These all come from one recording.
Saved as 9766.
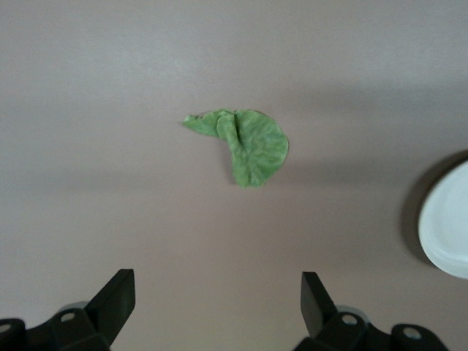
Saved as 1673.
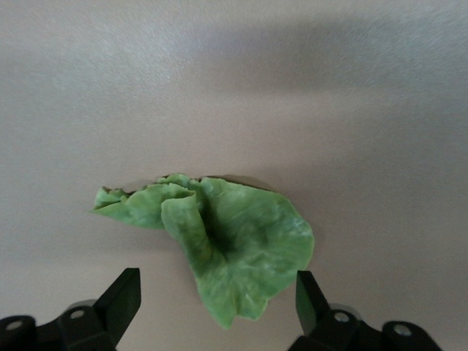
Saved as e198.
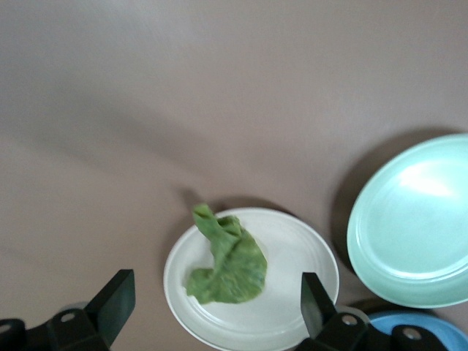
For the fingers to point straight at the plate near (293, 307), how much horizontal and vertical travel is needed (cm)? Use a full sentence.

To center the plate near (293, 307) on the tool axis, the gripper moves 7.8 cm to the right and 10.7 cm down.

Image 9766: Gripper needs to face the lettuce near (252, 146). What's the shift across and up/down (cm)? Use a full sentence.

For the TCP to aim directly at the lettuce near (252, 146), the required in-plane correction is 3.3 cm to the right and 8.6 cm up.

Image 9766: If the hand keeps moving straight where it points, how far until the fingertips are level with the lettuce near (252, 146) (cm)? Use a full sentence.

Looking down the gripper's axis, the fingertips are behind the lettuce near (252, 146) by 23.8 cm.

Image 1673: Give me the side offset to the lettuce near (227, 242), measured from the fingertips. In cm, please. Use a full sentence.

For the fingers to line up with the lettuce near (227, 242), the hand should shift 0.5 cm to the right.

